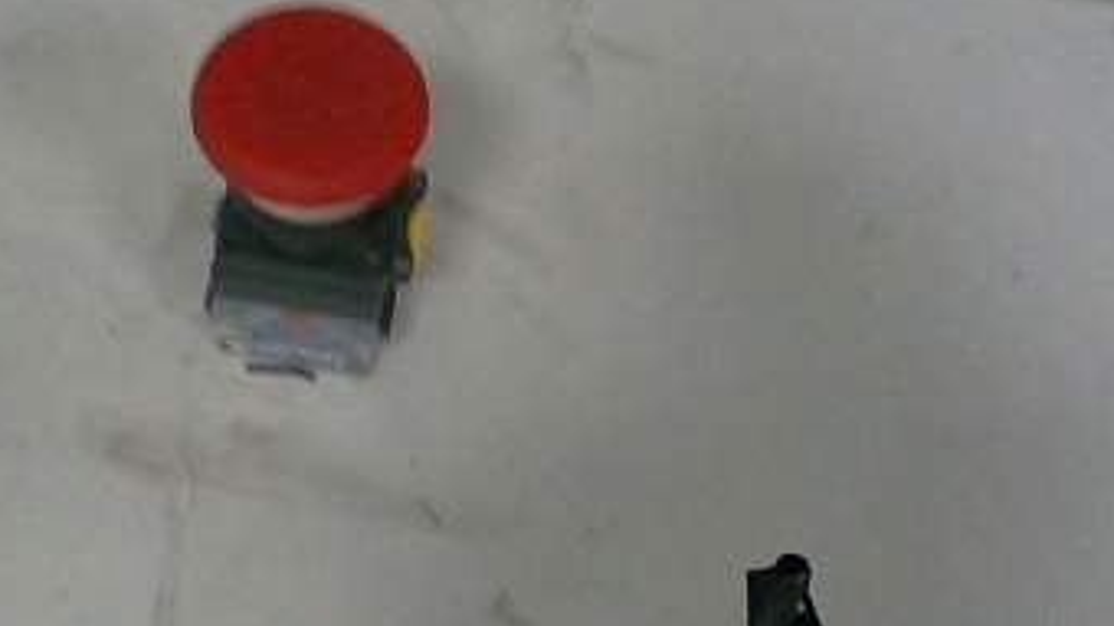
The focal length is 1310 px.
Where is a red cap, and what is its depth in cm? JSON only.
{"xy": [306, 96], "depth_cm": 21.1}
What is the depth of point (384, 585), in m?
0.25
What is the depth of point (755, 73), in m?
0.31
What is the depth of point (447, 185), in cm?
29.1
